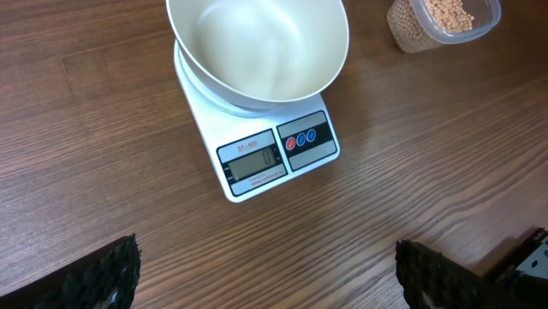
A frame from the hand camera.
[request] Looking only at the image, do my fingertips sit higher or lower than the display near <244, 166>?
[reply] Lower.
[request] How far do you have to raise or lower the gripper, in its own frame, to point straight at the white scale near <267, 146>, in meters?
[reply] Down: 0.055 m.
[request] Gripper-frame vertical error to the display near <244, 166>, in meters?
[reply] Down: 0.070 m.
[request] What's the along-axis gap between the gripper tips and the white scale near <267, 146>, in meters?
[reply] 0.211 m.
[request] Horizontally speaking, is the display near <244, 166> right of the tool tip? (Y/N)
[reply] N.
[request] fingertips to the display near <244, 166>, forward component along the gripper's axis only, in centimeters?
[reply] 19.1 cm.
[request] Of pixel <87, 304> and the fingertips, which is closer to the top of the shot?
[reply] The fingertips.
